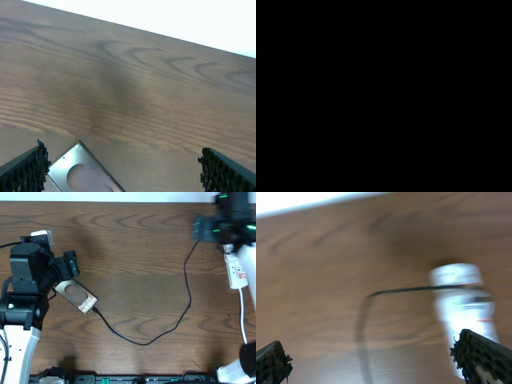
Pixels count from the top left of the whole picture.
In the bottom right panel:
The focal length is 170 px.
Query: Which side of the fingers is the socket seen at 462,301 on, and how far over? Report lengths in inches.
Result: It comes to 6.4 in right.
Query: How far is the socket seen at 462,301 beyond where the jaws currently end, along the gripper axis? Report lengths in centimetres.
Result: 18.3 cm ahead.
